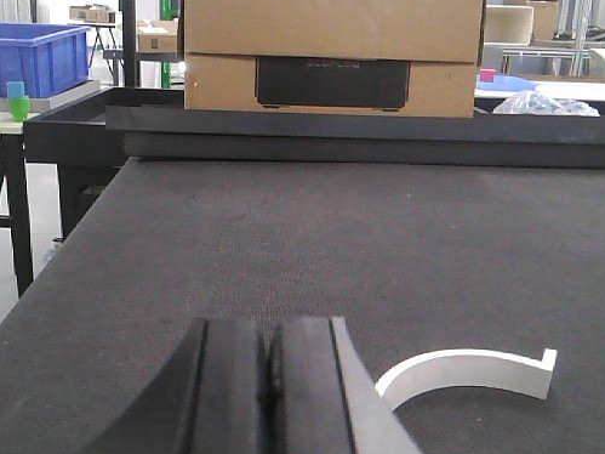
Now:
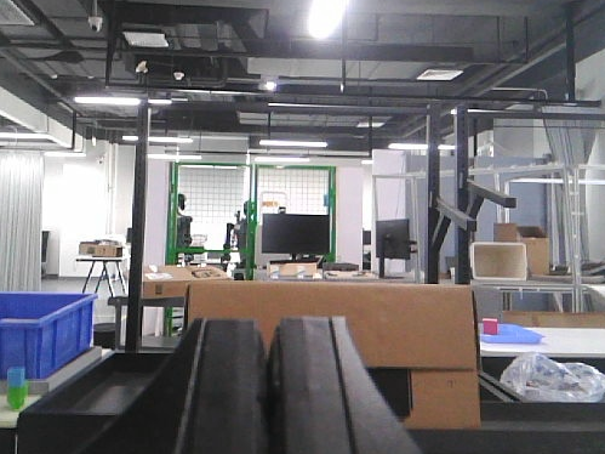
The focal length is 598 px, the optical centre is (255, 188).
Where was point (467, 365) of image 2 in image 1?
[468, 59]
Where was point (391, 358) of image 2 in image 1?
[392, 50]
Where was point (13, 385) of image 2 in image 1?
[14, 97]
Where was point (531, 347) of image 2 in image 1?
[525, 91]
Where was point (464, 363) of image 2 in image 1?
[466, 56]
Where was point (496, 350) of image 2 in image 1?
[489, 94]
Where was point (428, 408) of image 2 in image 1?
[423, 100]
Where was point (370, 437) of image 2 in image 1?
on the gripper
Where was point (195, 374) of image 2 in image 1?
on the gripper
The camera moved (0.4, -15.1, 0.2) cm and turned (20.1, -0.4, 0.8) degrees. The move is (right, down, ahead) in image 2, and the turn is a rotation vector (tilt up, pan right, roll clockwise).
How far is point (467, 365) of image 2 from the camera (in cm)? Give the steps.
Same point in image 1: (468, 59)
Lens distortion: small
With the camera's turn undone = (468, 59) rotated by (-20.1, 0.4, -0.8) degrees = (469, 268)
Disparity in y = 268 − 365 = -97 px
Pixels from centre = 268 − 188 = 80 px
Depth = (focal length × move down − pixels from centre × move ahead) / disparity = (598 × (-15.1) − 80 × 0.2) / (-97) = (-9029.8 − 16) / (-97) = -9045.8 / (-97) = 93.3 cm
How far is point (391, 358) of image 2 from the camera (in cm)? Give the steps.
Same point in image 1: (392, 50)
Lens distortion: small
With the camera's turn undone = (392, 50) rotated by (-20.1, 0.4, -0.8) degrees = (393, 261)
Disparity in y = 261 − 358 = -97 px
Pixels from centre = 261 − 188 = 73 px
Depth = (focal length × move down − pixels from centre × move ahead) / disparity = (598 × (-15.1) − 73 × 0.2) / (-97) = (-9029.8 − 14.6) / (-97) = -9044.4 / (-97) = 93.2 cm
